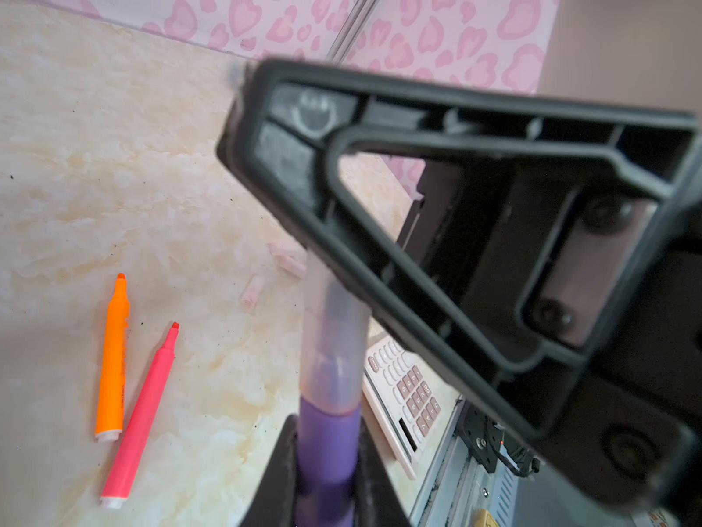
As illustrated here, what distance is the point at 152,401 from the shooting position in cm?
21.0

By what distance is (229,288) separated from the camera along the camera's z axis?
30.9 centimetres

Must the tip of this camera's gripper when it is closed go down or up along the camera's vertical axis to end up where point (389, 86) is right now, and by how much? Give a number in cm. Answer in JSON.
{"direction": "up", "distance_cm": 7.7}

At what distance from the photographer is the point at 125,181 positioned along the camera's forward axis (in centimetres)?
29.0

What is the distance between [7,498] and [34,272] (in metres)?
0.142

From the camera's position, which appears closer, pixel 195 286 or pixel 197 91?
pixel 195 286

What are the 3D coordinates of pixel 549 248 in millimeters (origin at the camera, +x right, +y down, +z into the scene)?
(40, -3, 66)

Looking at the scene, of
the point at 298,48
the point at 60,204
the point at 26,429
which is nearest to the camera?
the point at 26,429

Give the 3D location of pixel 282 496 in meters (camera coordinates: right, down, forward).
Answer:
(-0.014, 0.043, 0.057)

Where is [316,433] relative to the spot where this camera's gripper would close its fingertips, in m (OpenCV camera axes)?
(0.003, -0.016, -0.029)

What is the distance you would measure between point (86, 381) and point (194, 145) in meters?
0.293

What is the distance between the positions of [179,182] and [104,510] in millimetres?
291

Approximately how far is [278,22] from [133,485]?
2.479 feet

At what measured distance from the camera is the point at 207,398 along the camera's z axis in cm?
24.4

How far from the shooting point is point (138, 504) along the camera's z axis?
18.6cm

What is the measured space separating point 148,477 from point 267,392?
0.355 ft

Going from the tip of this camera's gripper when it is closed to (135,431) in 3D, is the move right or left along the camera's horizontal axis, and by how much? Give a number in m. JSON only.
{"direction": "left", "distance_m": 0.143}

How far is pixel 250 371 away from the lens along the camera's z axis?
28.0cm

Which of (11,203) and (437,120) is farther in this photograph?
(11,203)

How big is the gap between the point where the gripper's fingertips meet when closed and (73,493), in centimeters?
19.9

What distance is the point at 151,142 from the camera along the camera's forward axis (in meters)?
0.335

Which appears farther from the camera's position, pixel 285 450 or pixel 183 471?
pixel 183 471

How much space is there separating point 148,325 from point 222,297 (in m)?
0.073

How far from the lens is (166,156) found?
13.35 inches

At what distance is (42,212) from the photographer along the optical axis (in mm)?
228

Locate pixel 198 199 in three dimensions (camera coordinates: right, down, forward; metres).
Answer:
(-0.186, -0.072, 0.340)

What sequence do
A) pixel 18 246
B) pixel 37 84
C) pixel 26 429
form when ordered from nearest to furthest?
pixel 26 429, pixel 18 246, pixel 37 84
